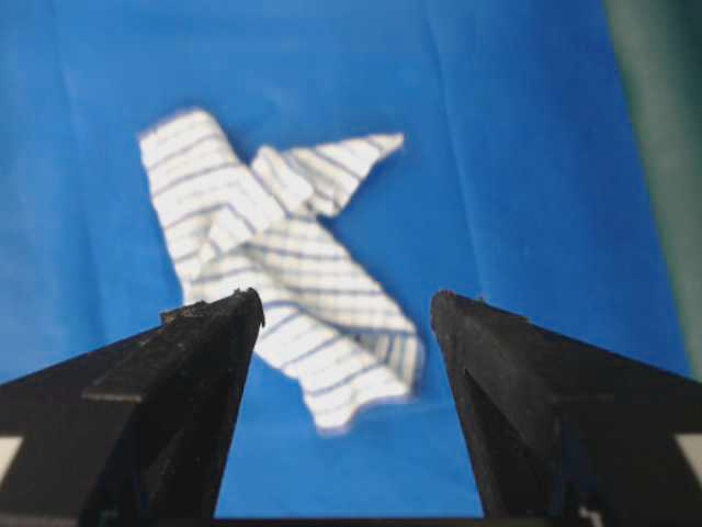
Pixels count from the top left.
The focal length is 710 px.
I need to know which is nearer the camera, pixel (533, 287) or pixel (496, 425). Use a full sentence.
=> Between pixel (533, 287) and pixel (496, 425), the one more in the foreground is pixel (496, 425).
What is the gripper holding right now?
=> Nothing
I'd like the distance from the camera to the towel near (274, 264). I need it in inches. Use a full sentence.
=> The photo places the towel near (274, 264) at a depth of 20.0 inches.
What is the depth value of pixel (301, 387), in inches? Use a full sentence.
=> The distance between the lens and pixel (301, 387) is 19.8 inches.
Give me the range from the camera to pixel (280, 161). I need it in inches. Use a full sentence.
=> The photo places pixel (280, 161) at a depth of 19.7 inches.
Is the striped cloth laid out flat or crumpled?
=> Crumpled and partly folded over
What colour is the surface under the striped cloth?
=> The surface under the striped cloth is blue.
